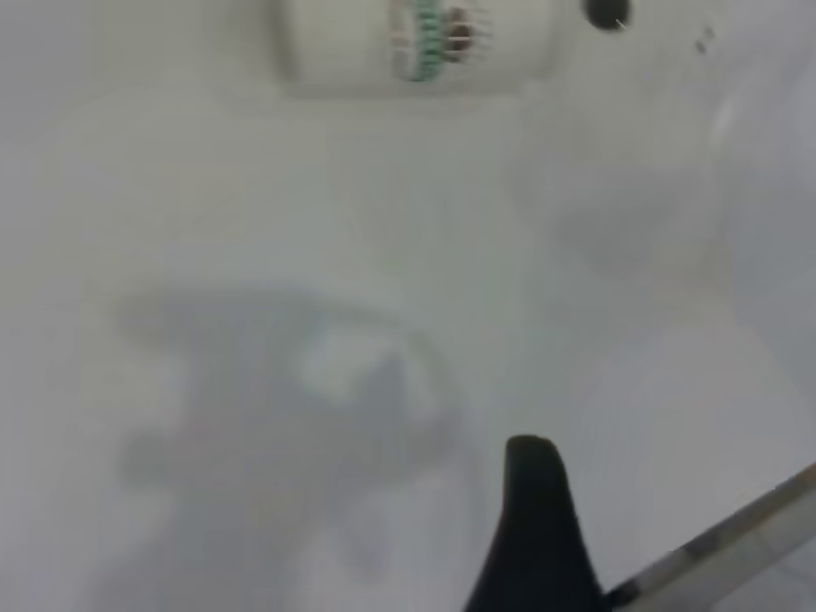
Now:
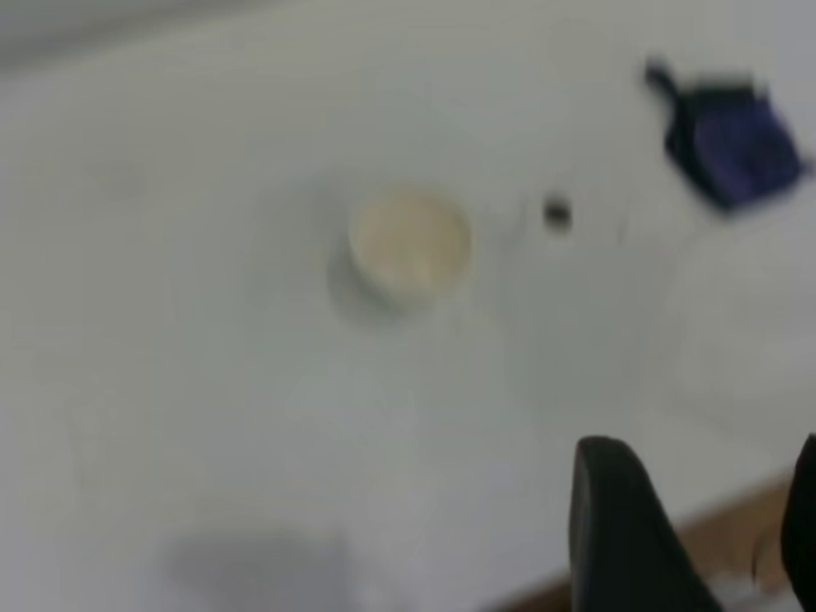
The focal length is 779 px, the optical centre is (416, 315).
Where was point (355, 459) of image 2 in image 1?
[305, 431]
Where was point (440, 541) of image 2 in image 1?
[440, 536]
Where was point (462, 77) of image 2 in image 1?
out of view
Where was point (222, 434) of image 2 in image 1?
[89, 411]
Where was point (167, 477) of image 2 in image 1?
[8, 486]
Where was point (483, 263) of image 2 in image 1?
[487, 104]
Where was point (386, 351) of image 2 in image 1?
[342, 259]
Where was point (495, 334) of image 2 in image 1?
[508, 221]
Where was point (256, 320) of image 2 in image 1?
[124, 221]
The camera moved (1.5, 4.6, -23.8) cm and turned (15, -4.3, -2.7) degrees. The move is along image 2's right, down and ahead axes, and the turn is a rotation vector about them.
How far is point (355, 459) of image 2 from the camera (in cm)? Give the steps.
In image 1: (305, 431)
Lens distortion: small
Corrected for the turn = (305, 431) rotated by (-15, 4.3, 2.7) degrees = (347, 647)
Parallax in y = 647 - 459 = 188 px
Pixels from centre = 647 - 315 = 332 px
Depth = (focal length * move down - pixels from centre * move ahead) / parallax = (779 * 4.6 - 332 * (-23.8)) / 188 = (3583.4 - (-7901.6)) / 188 = 11485 / 188 = 61.1 cm
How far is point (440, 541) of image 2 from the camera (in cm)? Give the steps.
In image 1: (440, 536)
Lens distortion: small
Corrected for the turn = (440, 536) rotated by (-15, 4.3, 2.7) degrees = (489, 784)
Parallax in y = 784 - 541 = 243 px
Pixels from centre = 784 - 315 = 469 px
Depth = (focal length * move down - pixels from centre * move ahead) / parallax = (779 * 4.6 - 469 * (-23.8)) / 243 = (3583.4 - (-11162.2)) / 243 = 14745.6 / 243 = 60.7 cm
